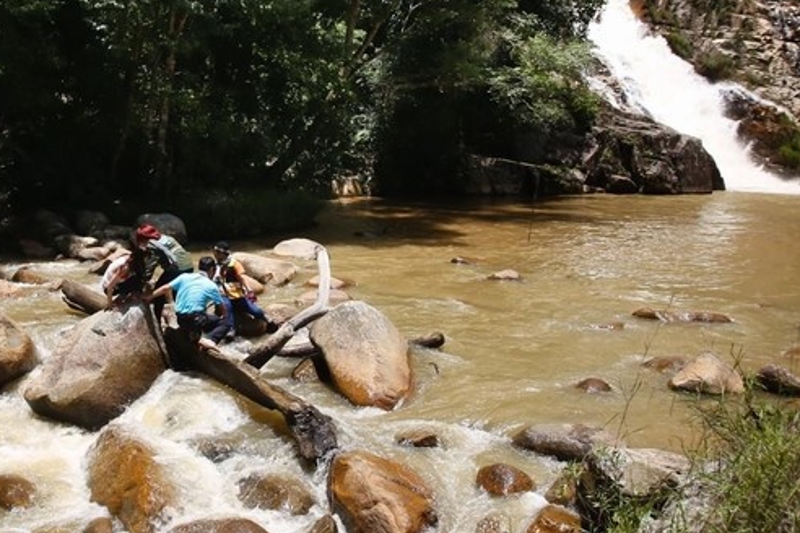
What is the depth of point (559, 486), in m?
5.342
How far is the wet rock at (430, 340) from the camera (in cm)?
866.4
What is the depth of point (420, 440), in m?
6.266
